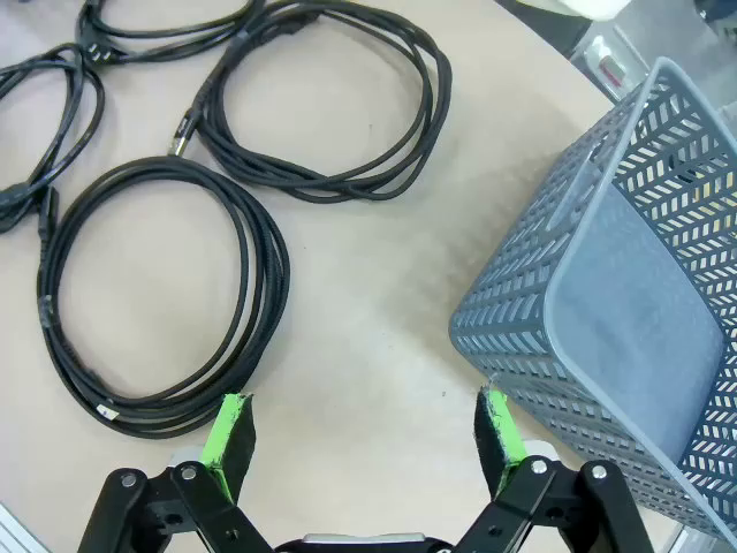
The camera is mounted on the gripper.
What distance is there between the spot at (x=682, y=304) and the spot at (x=364, y=349), in cm?

About 29.9 cm

Using depth, how far is the spot at (x=396, y=110) from the spot at (x=47, y=486), in cm?

About 36.8 cm

What's the range from the camera to the spot at (x=682, y=304), in cm?

About 30.9 cm

So how far away from us is the spot at (x=156, y=431) in this picture, in cm?

About 21.7 cm

how far away is the spot at (x=235, y=210) from the camera in this shot
Measure in cm.

About 24.5 cm

Compute the depth of the spot at (x=279, y=472) in camera coordinates. Measure in cm.

About 23.5 cm

